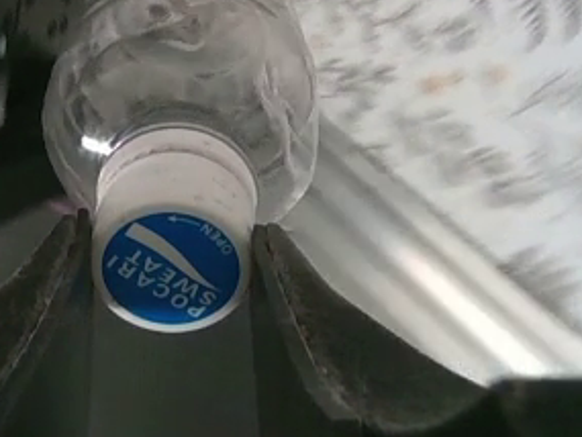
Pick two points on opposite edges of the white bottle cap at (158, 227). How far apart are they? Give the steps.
Real span ≈ 2.6 cm
Opposite edges: (94, 220), (250, 238)
Apparent span = sqrt((250 - 94)^2 + (238 - 220)^2) = 157 px
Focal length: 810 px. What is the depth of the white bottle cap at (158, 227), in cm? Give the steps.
Distance = focal length * real span / apparent span = 810 * 2.6 / 157 = 13.4 cm
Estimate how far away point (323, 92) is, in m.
0.548
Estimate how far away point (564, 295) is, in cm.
42.3
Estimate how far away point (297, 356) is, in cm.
8.3
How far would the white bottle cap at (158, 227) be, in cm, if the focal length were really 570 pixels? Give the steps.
Distance = focal length * real span / apparent span = 570 * 2.6 / 157 = 9.4 cm
